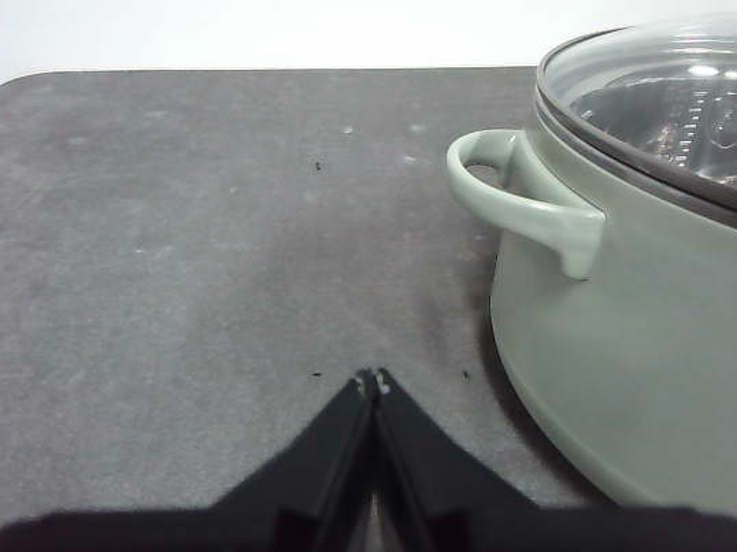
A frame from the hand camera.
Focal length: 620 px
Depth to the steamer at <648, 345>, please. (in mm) I'd estimate 192 mm.
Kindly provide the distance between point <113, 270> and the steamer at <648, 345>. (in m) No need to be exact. About 0.31 m, straight-line.
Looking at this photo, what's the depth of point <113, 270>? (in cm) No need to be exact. Point <113, 270> sits about 38 cm away.
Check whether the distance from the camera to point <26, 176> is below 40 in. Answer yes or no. Yes
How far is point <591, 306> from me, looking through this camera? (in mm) 205 mm.
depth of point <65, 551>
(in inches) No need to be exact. Depth: 2 in.
